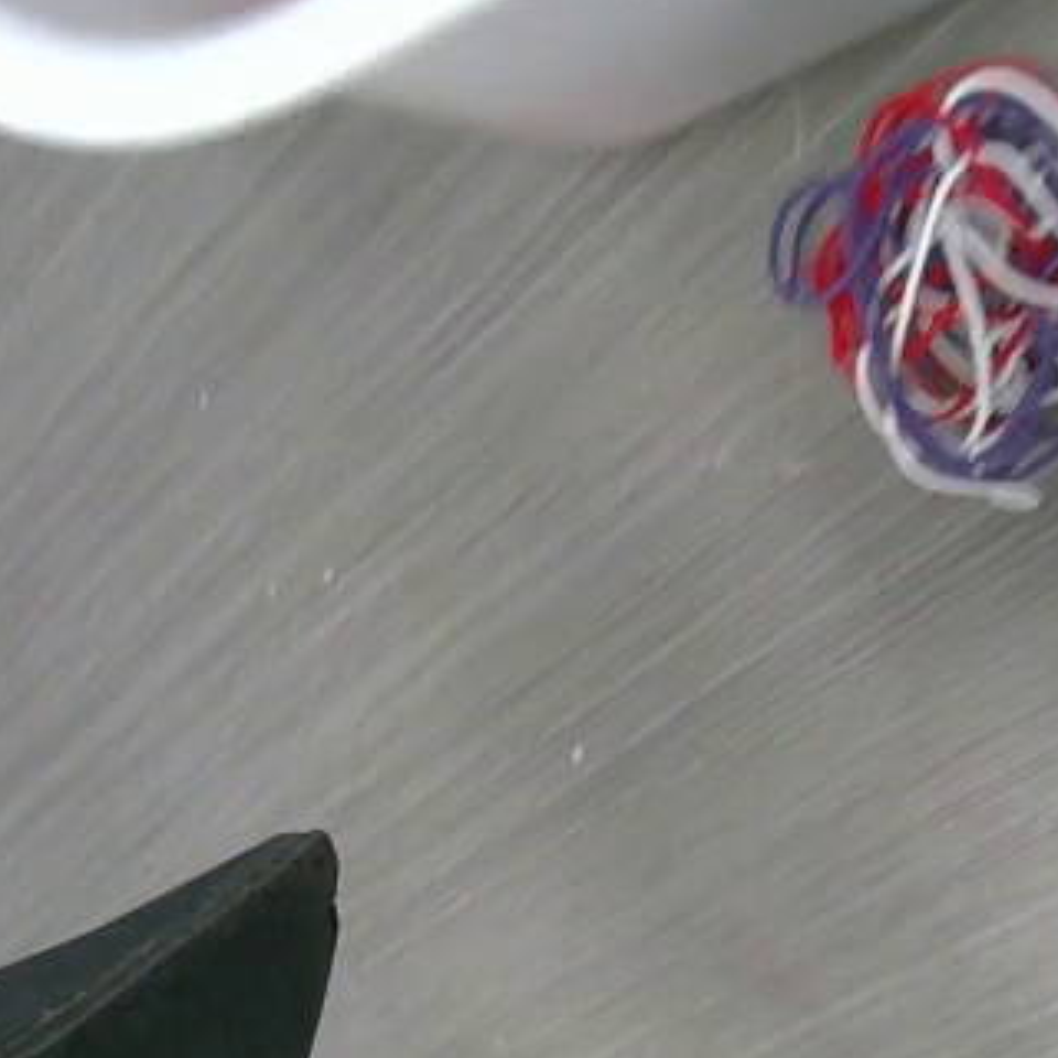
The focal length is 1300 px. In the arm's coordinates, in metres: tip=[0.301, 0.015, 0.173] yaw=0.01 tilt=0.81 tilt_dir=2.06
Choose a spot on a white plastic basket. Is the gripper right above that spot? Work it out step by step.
White plastic basket: pixel (100, 41)
Going straight down, the gripper lands at: (1024, 697)
Error right in the image: about -0.097 m
Error up in the image: about 0.106 m
Image right, in the arm's axes = (cos(yaw), sin(yaw)) = (cos(0.01), sin(0.01)) = (1.000, 0.010)
Image up, in the arm's axes = (-sin(yaw), cos(yaw)) = (-0.010, 1.000)
Move = error right * image right + error up * image up = -0.097 * (1.000, 0.010) + 0.106 * (-0.010, 1.000) = (-0.098, 0.105) m
Target = tip + move = (0.301, 0.015) + (-0.098, 0.105) = (0.203, 0.120) m
Distance to move = sqrt((-0.098)^2 + 0.105^2) = 0.144 m
Lined up (within 0.02 m)? 0.144 >= 0.02, so no
